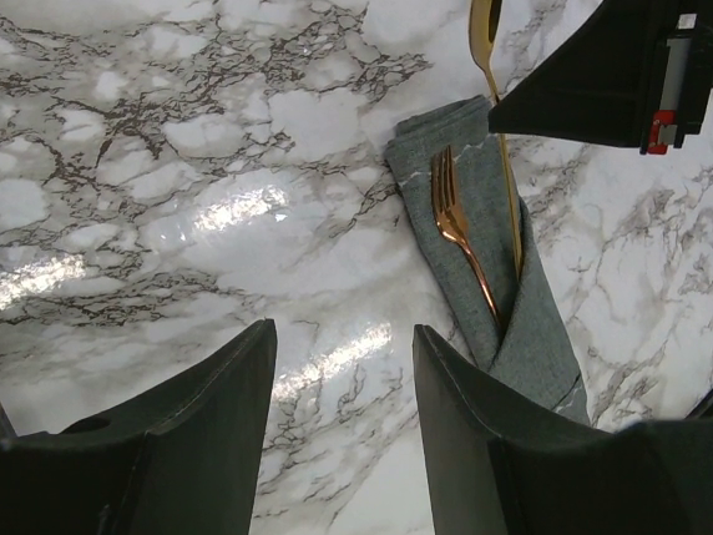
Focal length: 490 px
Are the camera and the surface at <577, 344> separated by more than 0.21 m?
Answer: yep
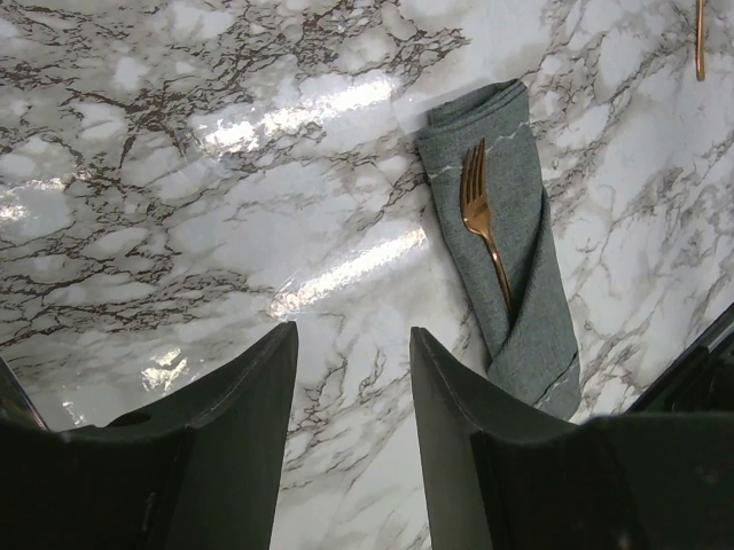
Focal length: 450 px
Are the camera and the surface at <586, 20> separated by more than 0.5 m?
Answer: nope
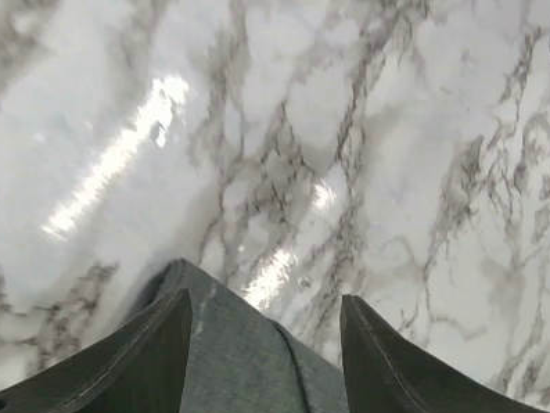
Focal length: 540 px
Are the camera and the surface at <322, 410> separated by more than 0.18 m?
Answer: yep
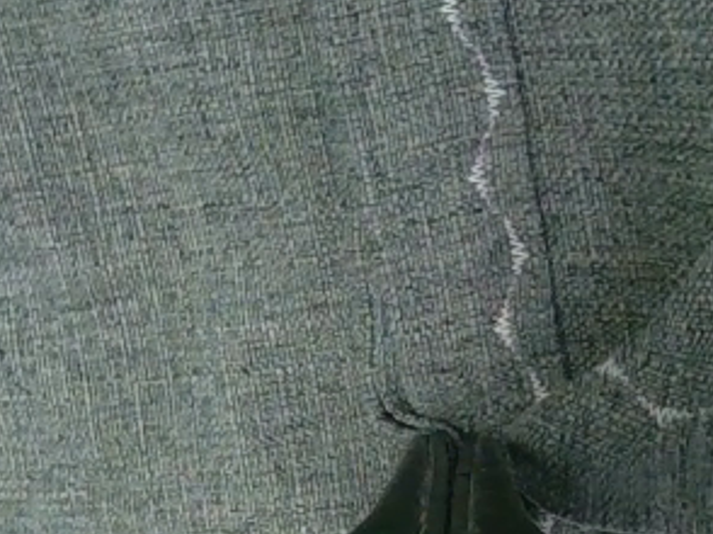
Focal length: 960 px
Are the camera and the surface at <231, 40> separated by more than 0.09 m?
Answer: yep
